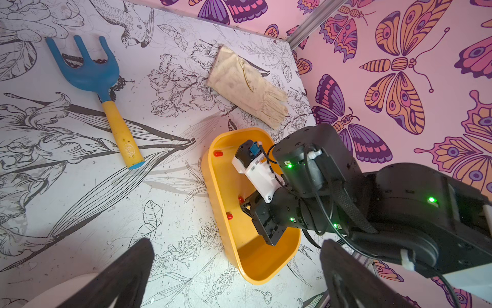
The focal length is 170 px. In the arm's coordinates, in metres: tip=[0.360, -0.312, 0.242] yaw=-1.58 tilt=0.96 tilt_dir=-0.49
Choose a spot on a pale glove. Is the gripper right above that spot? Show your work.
Pale glove: pixel (247, 86)
Spot straight below the gripper: (158, 228)
Error right in the image ≈ 0.174 m
Error up in the image ≈ 0.324 m
Image right, in the arm's axes = (cos(yaw), sin(yaw)) = (cos(-1.58), sin(-1.58)) = (-0.009, -1.000)
Image up, in the arm's axes = (-sin(yaw), cos(yaw)) = (1.000, -0.009)
Move = error right × image right + error up × image up = 0.174 × (-0.009, -1.000) + 0.324 × (1.000, -0.009) = (0.322, -0.177) m
New position = tip + move = (0.360, -0.312) + (0.322, -0.177) = (0.682, -0.489) m
Distance to move = √(0.322² + (-0.177)²) = 0.367 m
Lined up (within 0.02 m)? 0.367 ≥ 0.02, so no
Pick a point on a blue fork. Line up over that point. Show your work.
Blue fork: pixel (87, 71)
Spot straight below the gripper: (158, 228)
Error right in the image ≈ -0.131 m
Error up in the image ≈ 0.206 m
Image right, in the arm's axes = (cos(yaw), sin(yaw)) = (cos(-1.58), sin(-1.58)) = (-0.009, -1.000)
Image up, in the arm's axes = (-sin(yaw), cos(yaw)) = (1.000, -0.009)
Move = error right × image right + error up × image up = -0.131 × (-0.009, -1.000) + 0.206 × (1.000, -0.009) = (0.207, 0.129) m
New position = tip + move = (0.360, -0.312) + (0.207, 0.129) = (0.567, -0.183) m
Distance to move = √(0.207² + 0.129²) = 0.244 m
Lined up to begin with (within 0.02 m)? 0.244 ≥ 0.02, so no
